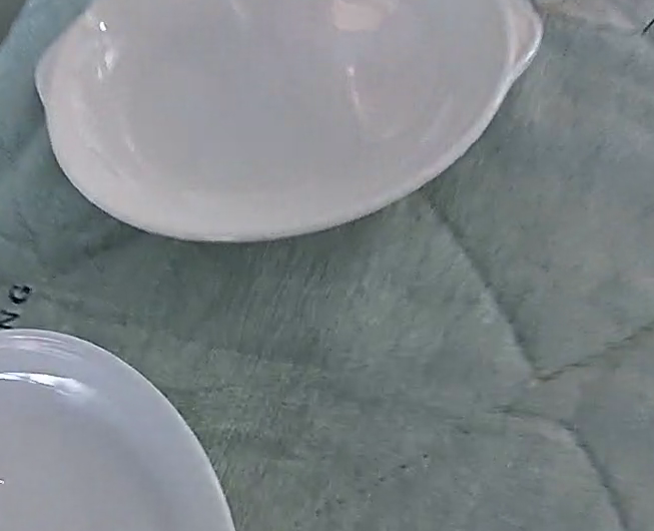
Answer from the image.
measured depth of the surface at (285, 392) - 170 mm
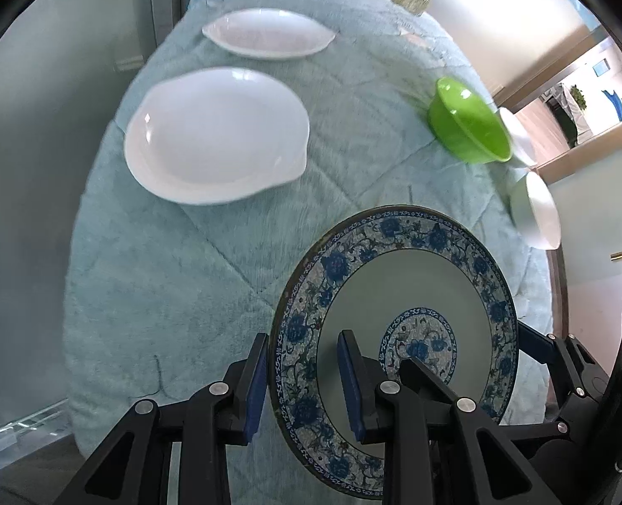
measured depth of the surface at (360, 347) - 119 mm
